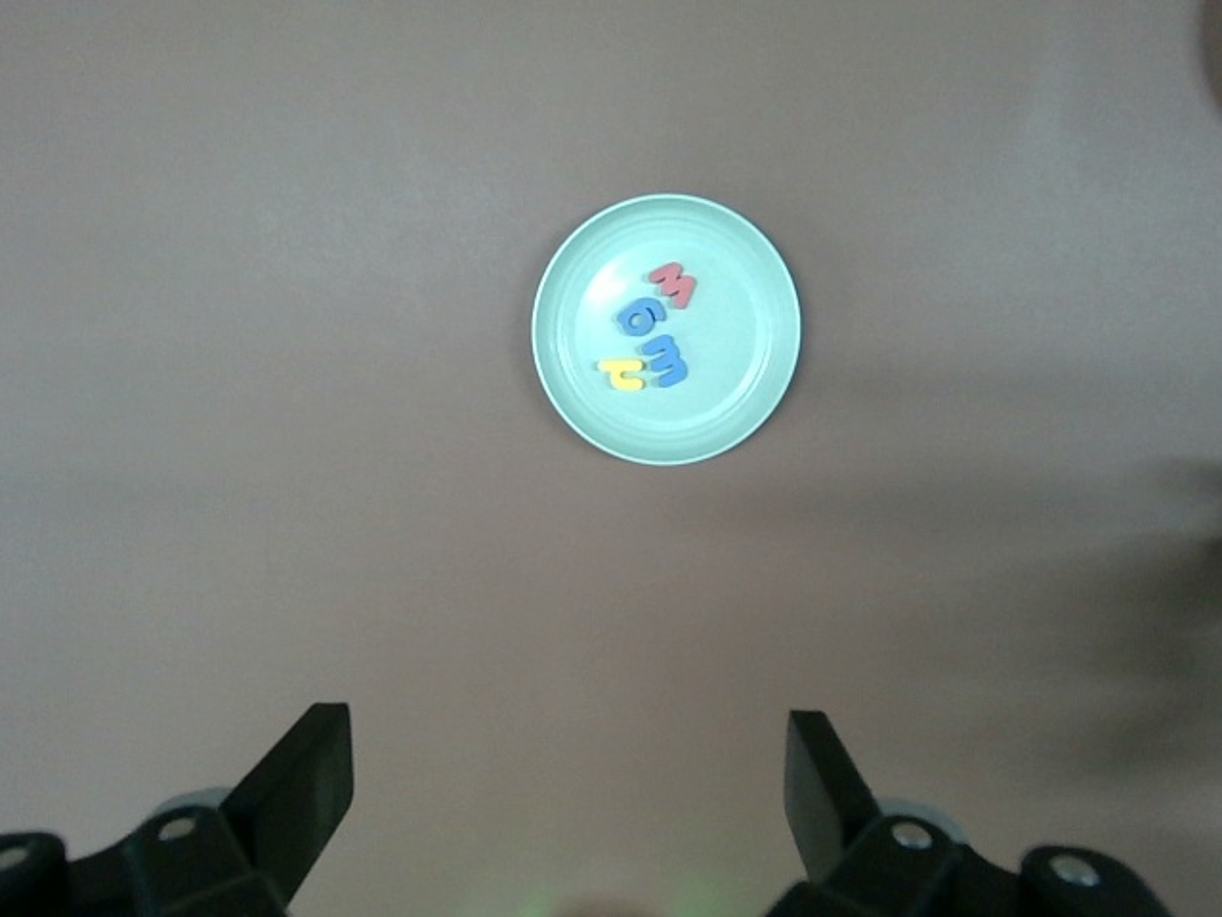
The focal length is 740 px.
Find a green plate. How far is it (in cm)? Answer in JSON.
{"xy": [575, 384], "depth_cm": 58.0}
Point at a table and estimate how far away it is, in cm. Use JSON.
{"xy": [569, 738], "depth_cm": 65.4}
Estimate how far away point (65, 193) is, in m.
0.574
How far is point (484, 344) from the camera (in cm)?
58.5
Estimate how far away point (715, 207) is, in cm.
52.8
